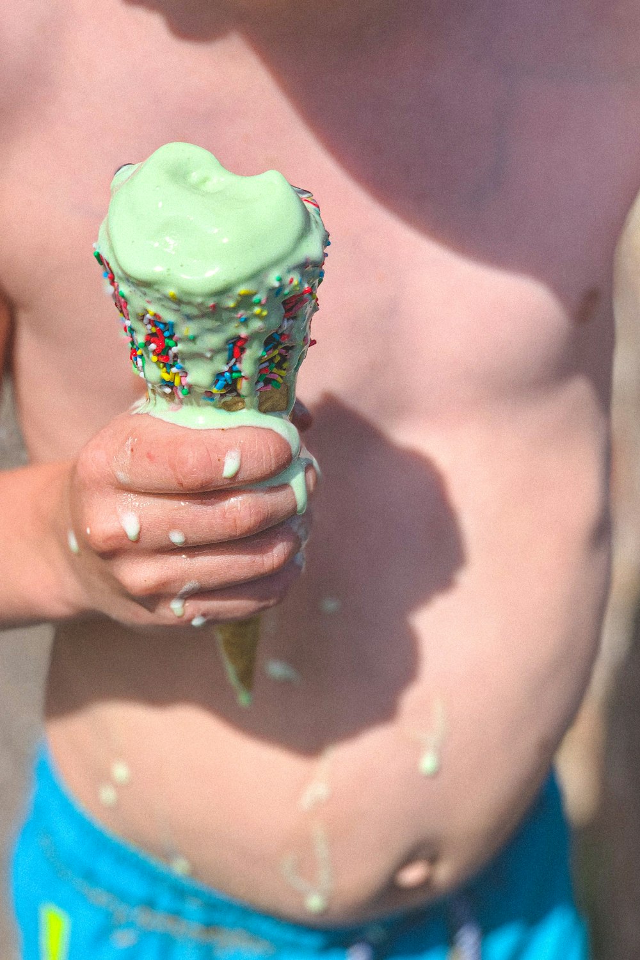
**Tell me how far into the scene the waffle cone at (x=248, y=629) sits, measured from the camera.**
46.0 cm.

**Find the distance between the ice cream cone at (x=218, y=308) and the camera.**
37.8 cm.

